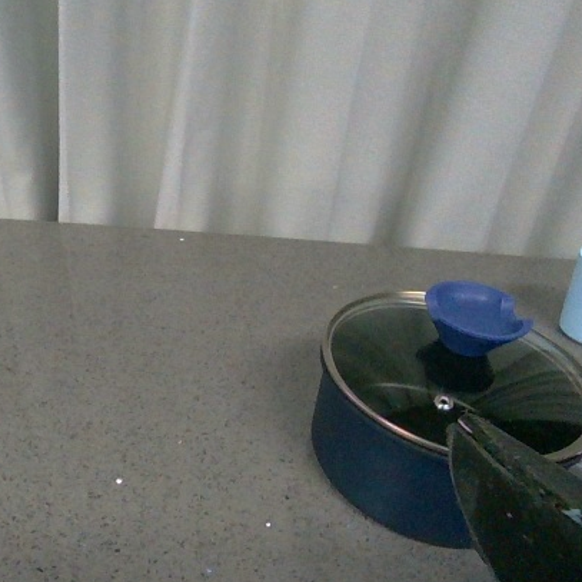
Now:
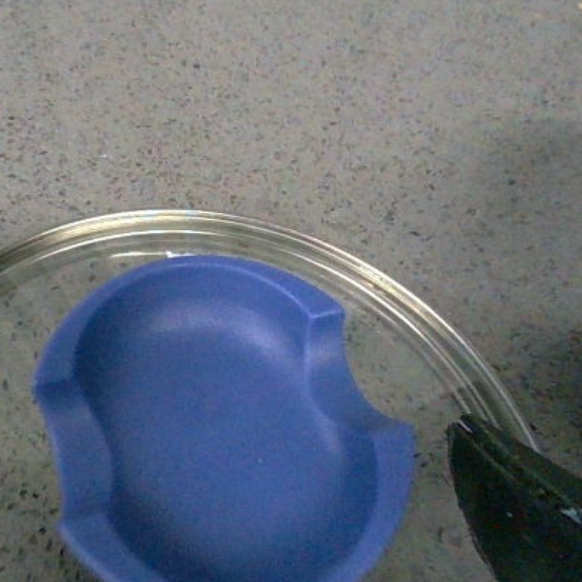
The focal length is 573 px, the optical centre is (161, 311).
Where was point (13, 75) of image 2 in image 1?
[85, 337]
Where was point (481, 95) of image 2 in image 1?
[284, 329]
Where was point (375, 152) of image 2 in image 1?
[238, 357]
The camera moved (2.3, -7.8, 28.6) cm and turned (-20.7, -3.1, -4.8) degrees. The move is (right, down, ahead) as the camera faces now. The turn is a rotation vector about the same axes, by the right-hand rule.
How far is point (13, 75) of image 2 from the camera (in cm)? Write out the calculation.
Same point in image 1: (85, 337)
Lens distortion: small
With the camera's turn undone = (85, 337) rotated by (20.7, 3.1, 4.8) degrees = (121, 119)
Shift in x = 121 − 13 = 108 px
Pixels from centre = 121 − 161 = -40 px
Depth = (focal length × move right − pixels from centre × move ahead) / shift = (573 × 2.3 − (-40) × 28.6) / 108 = (1317.9 − (-1144)) / 108 = 2461.9 / 108 = 22.8 cm
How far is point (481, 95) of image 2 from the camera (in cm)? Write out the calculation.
Same point in image 1: (284, 329)
Lens distortion: small
With the camera's turn undone = (284, 329) rotated by (20.7, 3.1, 4.8) degrees = (332, 127)
Shift in x = 332 − 481 = -149 px
Pixels from centre = 332 − 161 = 171 px
Depth = (focal length × move right − pixels from centre × move ahead) / shift = (573 × 2.3 − 171 × 28.6) / (-149) = (1317.9 − 4890.6) / (-149) = -3572.7 / (-149) = 24.0 cm
